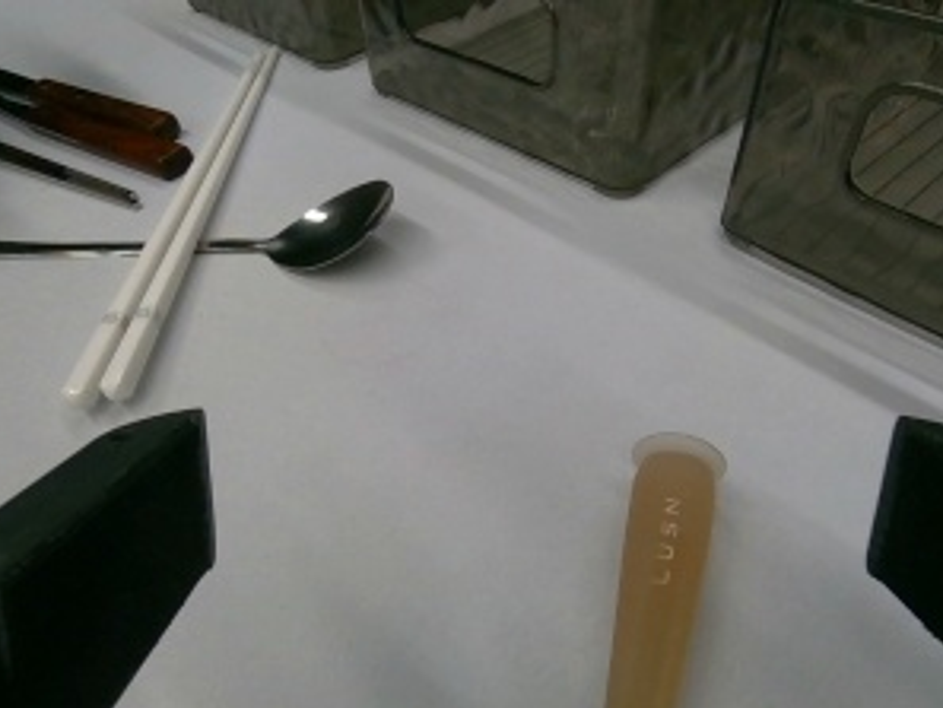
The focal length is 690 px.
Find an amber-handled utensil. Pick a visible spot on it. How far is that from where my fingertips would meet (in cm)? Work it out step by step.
Where the fingertips would meet: at (523, 421), depth ≈ 11.2 cm
Amber-handled utensil: at (662, 607), depth ≈ 13.3 cm
Forward = object depth − fingertip depth = 13.3 − 11.2 = 2.1 cm
Right of the fingertips ≈ 2.8 cm
Down from the fingertips ≈ 3.7 cm
Straight-line distance = √(forward² + right² + down²) = √(2.1² + 2.8² + 3.7²) = 5.1 cm
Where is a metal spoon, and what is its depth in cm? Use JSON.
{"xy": [325, 223], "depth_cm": 22.6}
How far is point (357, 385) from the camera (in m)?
0.20
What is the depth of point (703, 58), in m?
0.23
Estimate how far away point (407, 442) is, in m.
0.18
